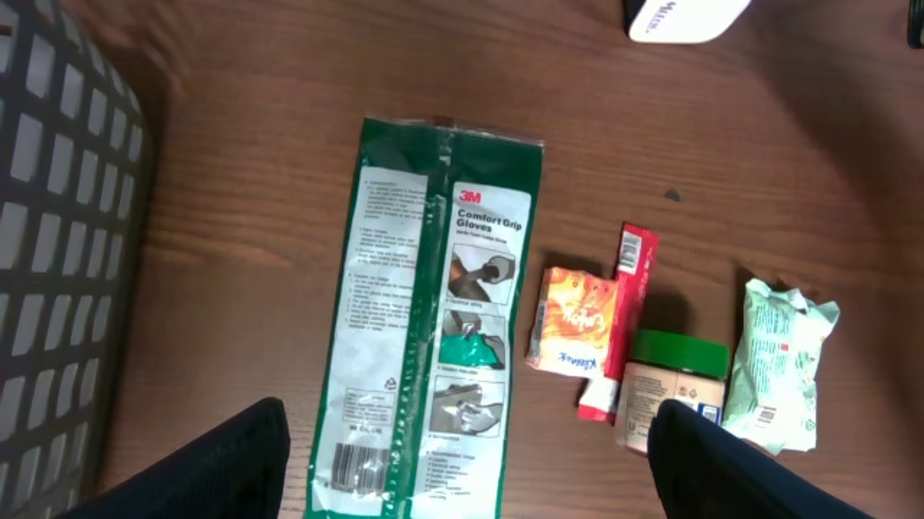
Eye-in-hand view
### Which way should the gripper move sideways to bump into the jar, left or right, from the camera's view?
Right

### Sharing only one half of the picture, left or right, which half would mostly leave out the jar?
Left

